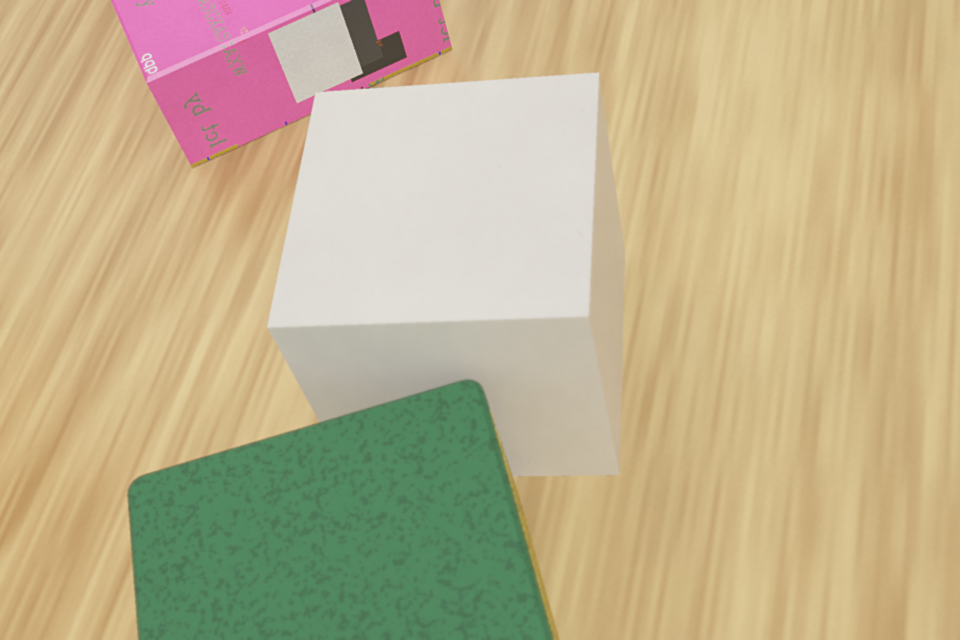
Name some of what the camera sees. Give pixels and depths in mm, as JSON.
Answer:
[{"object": "cube", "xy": [463, 261], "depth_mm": 215}]

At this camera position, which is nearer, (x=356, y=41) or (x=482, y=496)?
(x=482, y=496)

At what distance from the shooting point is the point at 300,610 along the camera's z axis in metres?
0.20

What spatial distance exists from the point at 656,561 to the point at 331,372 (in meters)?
0.07

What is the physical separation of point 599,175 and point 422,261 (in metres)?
0.04

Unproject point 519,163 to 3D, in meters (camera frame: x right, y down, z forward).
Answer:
(0.007, -0.027, 0.225)

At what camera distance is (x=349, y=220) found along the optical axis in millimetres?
224

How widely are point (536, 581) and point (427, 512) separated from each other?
0.02m

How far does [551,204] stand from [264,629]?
0.268 feet

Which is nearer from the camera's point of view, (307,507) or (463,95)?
(307,507)

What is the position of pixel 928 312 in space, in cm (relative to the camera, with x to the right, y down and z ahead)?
(8.7, -0.1, 25.4)

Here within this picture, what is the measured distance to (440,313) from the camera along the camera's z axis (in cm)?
20.9

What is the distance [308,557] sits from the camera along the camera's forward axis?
20.4 centimetres

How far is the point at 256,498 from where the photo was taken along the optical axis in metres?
0.21

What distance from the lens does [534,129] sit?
0.23 m

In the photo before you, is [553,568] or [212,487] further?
[553,568]

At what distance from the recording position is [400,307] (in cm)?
21.2

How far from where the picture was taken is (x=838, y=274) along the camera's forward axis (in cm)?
26.3
